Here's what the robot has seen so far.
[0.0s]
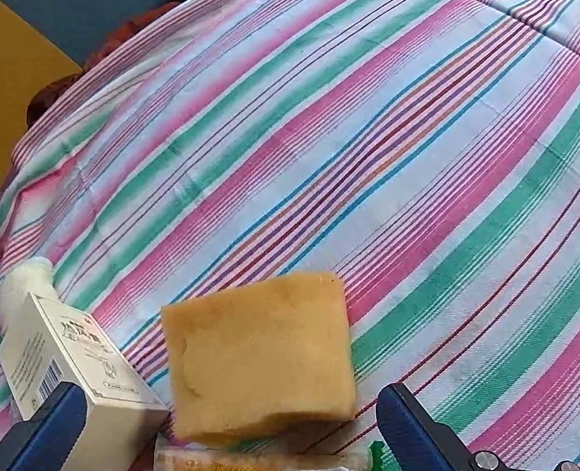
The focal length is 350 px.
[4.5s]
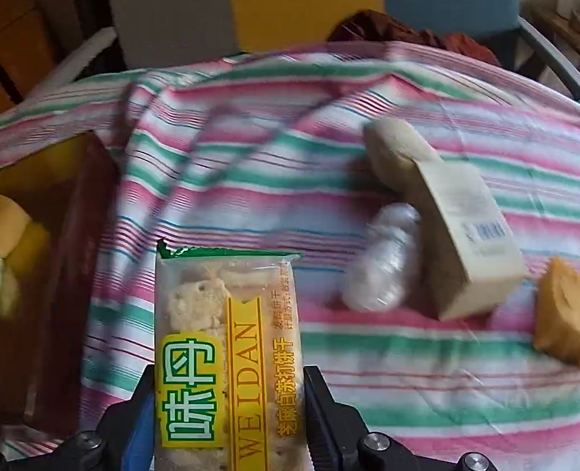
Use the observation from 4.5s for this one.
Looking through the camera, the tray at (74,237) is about 0.21 m away.
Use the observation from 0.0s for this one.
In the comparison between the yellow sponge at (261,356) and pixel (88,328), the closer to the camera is the yellow sponge at (261,356).
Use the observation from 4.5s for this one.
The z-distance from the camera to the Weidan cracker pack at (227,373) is 0.09 m.
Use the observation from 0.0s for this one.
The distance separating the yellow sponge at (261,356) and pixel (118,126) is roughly 0.25 m.
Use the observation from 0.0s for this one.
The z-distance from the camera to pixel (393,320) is 0.13 m.
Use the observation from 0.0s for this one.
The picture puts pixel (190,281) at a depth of 0.18 m.
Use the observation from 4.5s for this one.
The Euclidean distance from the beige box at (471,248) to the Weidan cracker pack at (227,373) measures 0.16 m.
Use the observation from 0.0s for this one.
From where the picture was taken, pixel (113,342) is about 0.18 m away.
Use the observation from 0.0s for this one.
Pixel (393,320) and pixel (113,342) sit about 0.16 m from each other.
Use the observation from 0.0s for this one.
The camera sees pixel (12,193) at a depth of 0.25 m.
